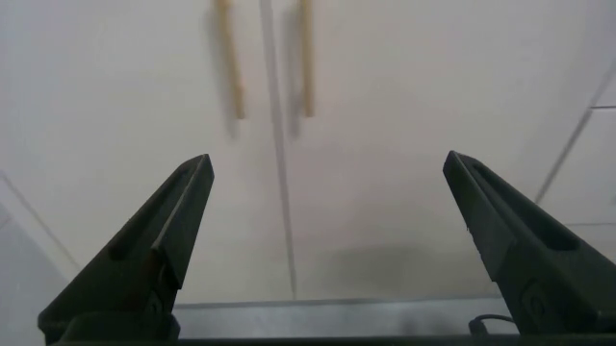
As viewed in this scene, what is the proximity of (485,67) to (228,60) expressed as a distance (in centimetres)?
27.3

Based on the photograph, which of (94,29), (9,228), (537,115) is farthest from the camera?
(9,228)

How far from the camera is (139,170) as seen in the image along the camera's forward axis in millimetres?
416

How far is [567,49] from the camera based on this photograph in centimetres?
32.0

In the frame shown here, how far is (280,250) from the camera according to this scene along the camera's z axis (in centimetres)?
53.1

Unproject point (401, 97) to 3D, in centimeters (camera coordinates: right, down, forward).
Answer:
(10.6, -8.9, 35.2)

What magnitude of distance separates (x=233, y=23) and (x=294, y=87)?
0.288 feet

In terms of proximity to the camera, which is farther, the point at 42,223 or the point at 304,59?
the point at 42,223

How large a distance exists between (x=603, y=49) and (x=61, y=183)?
0.679m

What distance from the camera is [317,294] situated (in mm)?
626

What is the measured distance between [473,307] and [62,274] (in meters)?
0.862

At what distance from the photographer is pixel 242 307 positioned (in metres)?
0.746

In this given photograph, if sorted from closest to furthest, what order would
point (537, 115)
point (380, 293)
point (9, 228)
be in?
point (537, 115) < point (9, 228) < point (380, 293)

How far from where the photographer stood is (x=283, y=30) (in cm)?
30.5

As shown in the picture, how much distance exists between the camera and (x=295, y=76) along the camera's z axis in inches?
13.16

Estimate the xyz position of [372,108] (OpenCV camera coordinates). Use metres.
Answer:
(0.075, -0.079, 0.360)

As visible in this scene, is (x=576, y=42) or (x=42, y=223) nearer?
(x=576, y=42)

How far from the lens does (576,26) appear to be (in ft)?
1.004

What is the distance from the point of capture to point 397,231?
500 mm

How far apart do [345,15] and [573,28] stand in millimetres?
230

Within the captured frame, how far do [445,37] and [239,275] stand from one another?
49.8 centimetres

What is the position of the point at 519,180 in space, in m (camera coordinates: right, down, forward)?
(0.297, 0.005, 0.434)

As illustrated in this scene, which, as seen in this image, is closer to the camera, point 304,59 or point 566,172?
point 304,59
